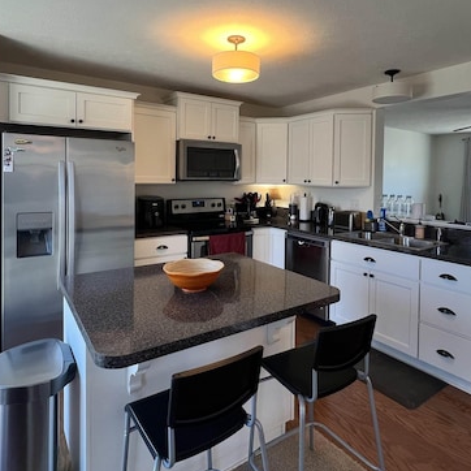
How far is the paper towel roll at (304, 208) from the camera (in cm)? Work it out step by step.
Edges: (305, 192), (305, 221)
Real size ≈ 35.4 cm
Apparent size = 221 - 192 = 29 px
Focal length ≈ 350 px
Depth = focal length × real size / apparent size = 350 × 35.4 / 29 = 427.2 cm
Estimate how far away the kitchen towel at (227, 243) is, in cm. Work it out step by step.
Edges: (208, 243), (246, 243)
Real size ≈ 38.5 cm
Apparent size = 246 - 208 = 38 px
Depth = focal length × real size / apparent size = 350 × 38.5 / 38 = 354.6 cm
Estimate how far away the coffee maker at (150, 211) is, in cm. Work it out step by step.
Edges: (150, 196), (150, 229)
Real size ≈ 33.2 cm
Apparent size = 229 - 196 = 33 px
Depth = focal length × real size / apparent size = 350 × 33.2 / 33 = 352.1 cm
